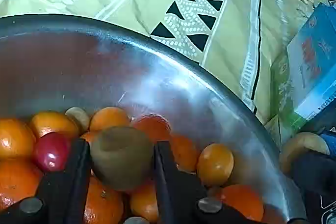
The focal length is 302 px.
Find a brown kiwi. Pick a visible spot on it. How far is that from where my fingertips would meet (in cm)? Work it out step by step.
Where the fingertips would meet: pixel (124, 150), depth ≈ 13.1 cm
Brown kiwi: pixel (121, 157), depth ≈ 10.9 cm
Ahead = object depth - fingertip depth = 10.9 - 13.1 = -2.2 cm
Right of the fingertips ≈ -0.1 cm
Down from the fingertips ≈ -0.3 cm
Distance = sqrt(ahead^2 + right^2 + down^2) = sqrt((-2.2)^2 + (-0.1)^2 + (-0.3)^2) = 2.2 cm
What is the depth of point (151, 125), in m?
0.220
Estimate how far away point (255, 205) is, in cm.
19.4
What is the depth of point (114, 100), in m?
0.280
